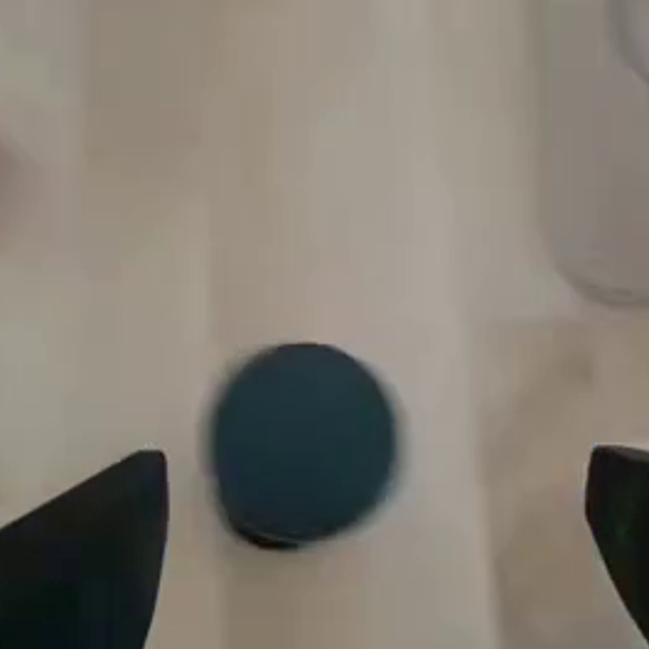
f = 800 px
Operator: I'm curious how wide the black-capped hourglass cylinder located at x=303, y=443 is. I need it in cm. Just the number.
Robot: 4.4
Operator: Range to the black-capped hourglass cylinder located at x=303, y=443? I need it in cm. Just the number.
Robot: 18.4
